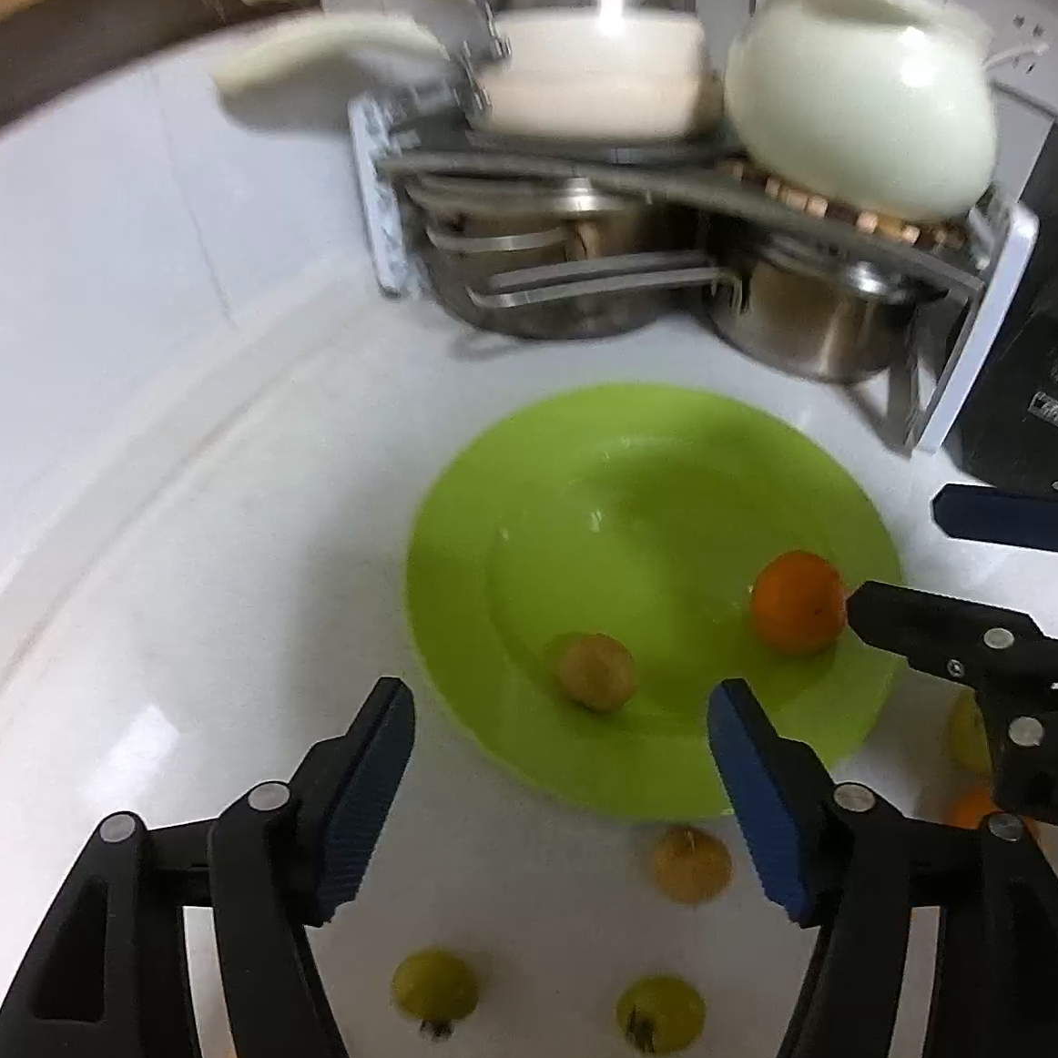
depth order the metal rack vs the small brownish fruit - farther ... the metal rack
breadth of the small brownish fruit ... 31 mm
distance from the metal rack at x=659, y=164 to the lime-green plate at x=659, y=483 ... 178 mm
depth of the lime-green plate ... 275 mm
